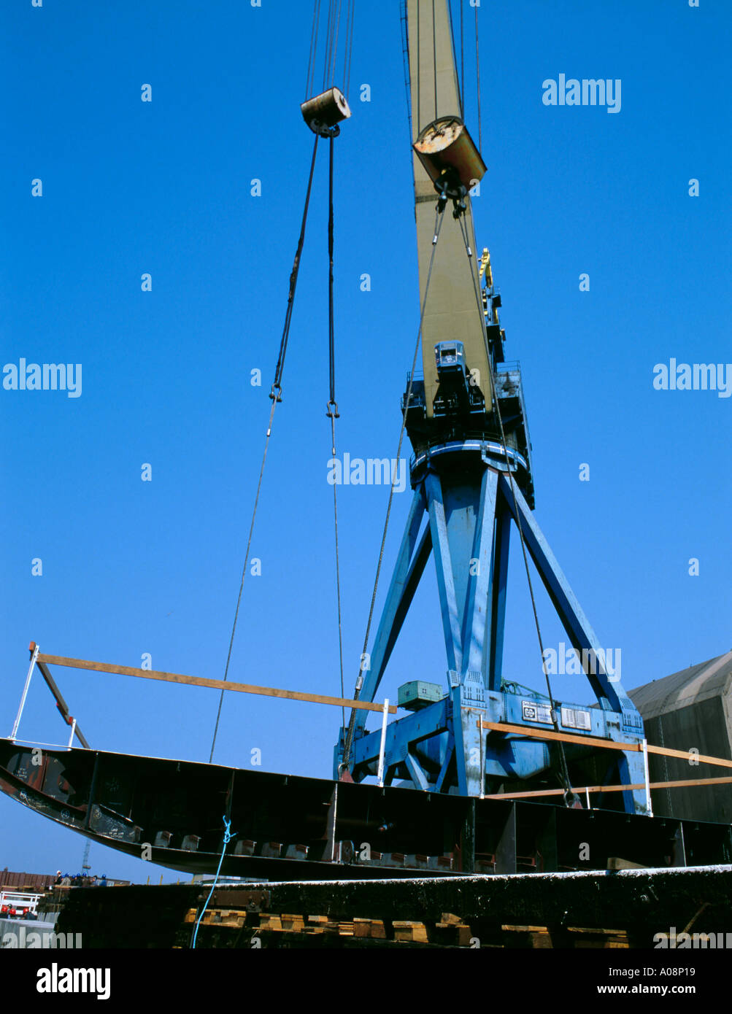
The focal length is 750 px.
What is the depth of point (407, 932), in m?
4.457
